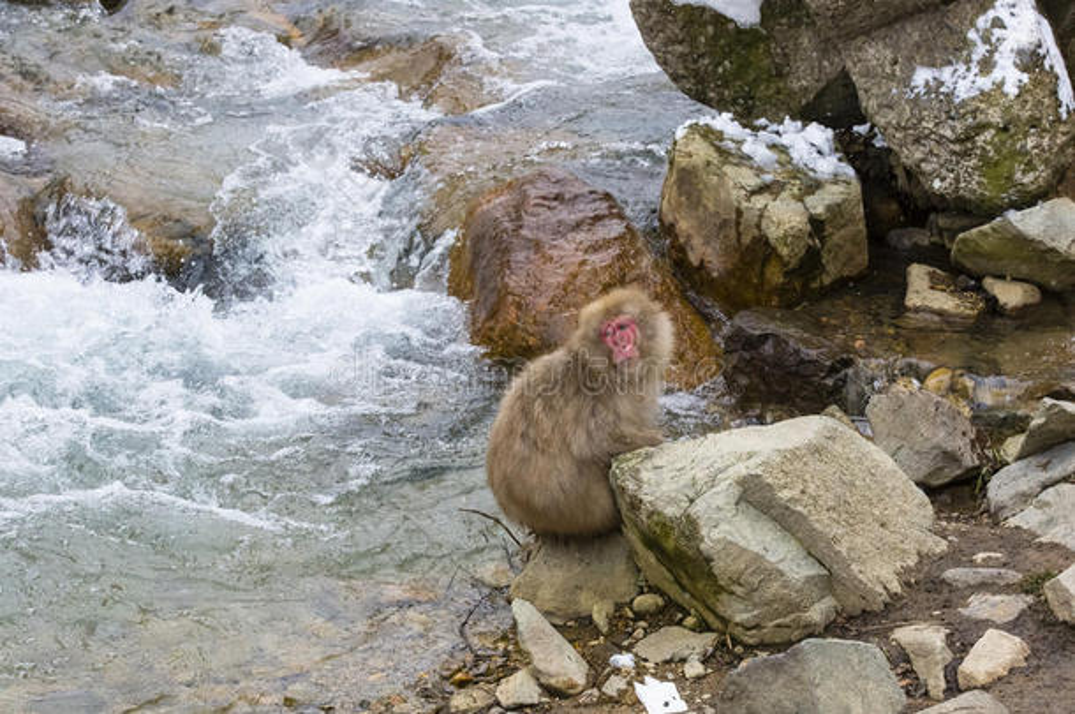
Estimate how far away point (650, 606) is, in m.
4.012
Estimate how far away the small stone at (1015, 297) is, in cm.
608.6
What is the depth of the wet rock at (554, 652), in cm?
372.9
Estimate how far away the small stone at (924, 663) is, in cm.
316.8
